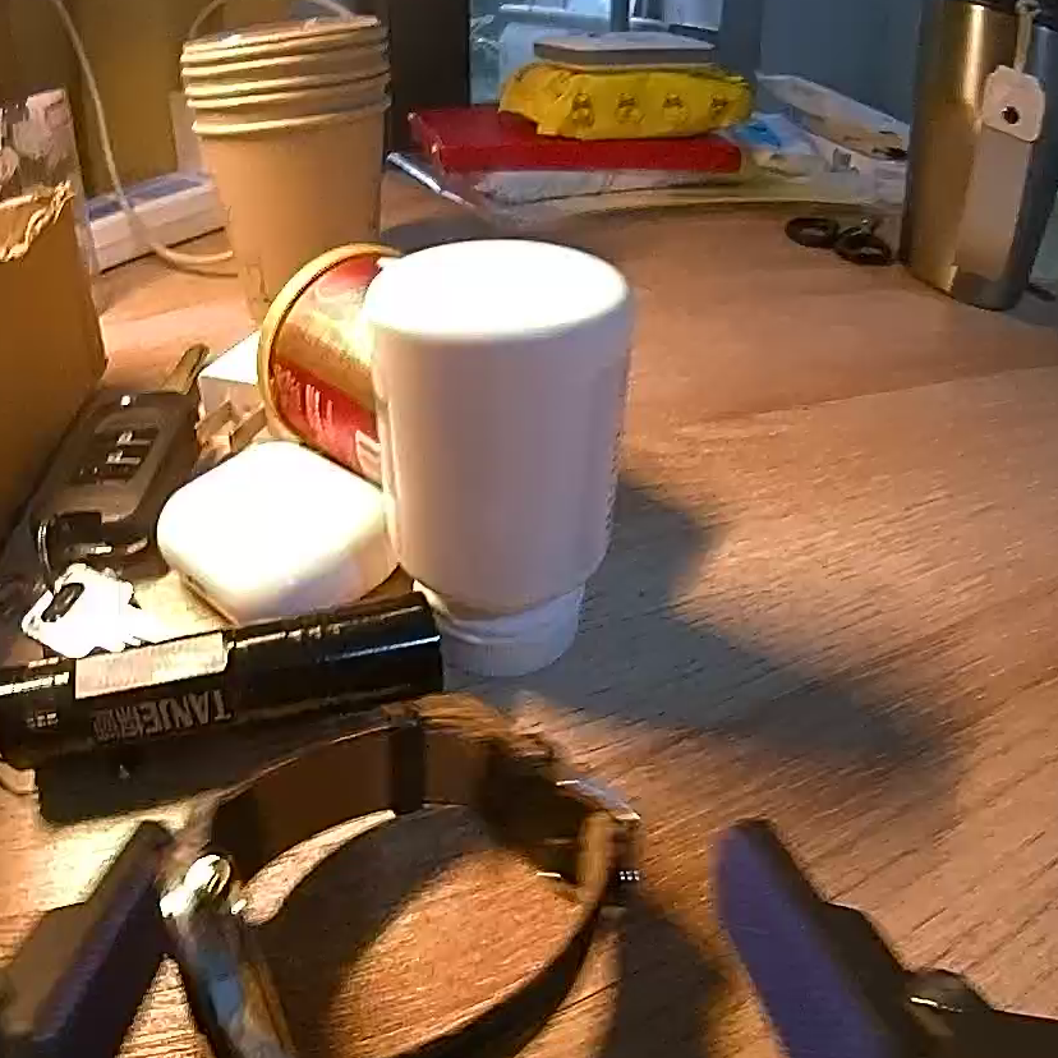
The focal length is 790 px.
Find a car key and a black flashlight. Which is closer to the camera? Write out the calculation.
Car key: at (113, 468), depth ≈ 18.8 cm
Black flashlight: at (221, 691), depth ≈ 13.3 cm
Comparison: 13.3 < 18.8
Answer: black flashlight
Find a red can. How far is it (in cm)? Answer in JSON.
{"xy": [323, 366], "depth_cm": 16.9}
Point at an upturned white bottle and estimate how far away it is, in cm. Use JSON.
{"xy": [502, 442], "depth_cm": 11.5}
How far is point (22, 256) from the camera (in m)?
0.17
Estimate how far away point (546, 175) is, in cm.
37.6
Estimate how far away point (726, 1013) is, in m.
0.11
